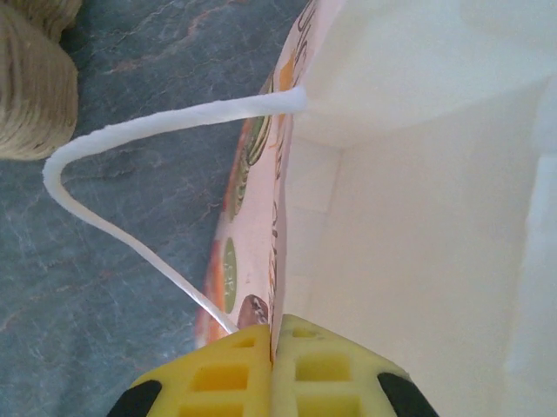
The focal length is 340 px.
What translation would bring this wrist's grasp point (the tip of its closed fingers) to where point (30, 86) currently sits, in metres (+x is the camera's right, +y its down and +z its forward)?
(-0.166, -0.118, 0.135)

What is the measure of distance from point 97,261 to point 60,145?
0.118 meters

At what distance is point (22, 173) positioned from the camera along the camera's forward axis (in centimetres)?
33.1

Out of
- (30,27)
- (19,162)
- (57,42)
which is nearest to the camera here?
(30,27)

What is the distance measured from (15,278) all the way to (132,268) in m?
0.112

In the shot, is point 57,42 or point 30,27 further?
point 57,42

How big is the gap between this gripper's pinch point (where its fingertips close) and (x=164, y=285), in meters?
0.280

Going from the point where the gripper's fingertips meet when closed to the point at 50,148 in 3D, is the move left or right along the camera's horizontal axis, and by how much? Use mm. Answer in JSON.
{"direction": "left", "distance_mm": 187}

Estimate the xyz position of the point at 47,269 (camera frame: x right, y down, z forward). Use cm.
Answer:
(-22.4, 6.0, 33.5)

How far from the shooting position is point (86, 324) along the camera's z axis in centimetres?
33.9

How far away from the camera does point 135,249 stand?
338mm

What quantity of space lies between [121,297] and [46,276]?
2.94 inches

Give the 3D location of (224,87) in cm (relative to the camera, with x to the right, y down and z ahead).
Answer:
(-5.1, -12.5, 35.0)

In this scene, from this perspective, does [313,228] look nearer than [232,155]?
Yes

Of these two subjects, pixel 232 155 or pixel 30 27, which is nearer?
pixel 30 27

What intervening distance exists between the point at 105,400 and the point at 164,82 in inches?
12.90

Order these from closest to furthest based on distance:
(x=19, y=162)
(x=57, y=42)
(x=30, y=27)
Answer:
(x=30, y=27) → (x=57, y=42) → (x=19, y=162)

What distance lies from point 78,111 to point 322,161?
9.59 inches

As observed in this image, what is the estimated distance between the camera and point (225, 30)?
0.349 m

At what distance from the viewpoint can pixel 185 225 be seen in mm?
348

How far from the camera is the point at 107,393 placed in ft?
1.124

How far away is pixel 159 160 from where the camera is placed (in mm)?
344

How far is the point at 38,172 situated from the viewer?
13.07 inches

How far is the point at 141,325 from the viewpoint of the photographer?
34.5 cm

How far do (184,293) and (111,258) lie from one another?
0.080m

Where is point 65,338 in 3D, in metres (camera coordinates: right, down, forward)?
(-0.208, 0.129, 0.337)

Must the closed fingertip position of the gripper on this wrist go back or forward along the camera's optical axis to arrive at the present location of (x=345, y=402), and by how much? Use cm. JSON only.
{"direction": "back", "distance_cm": 3.6}
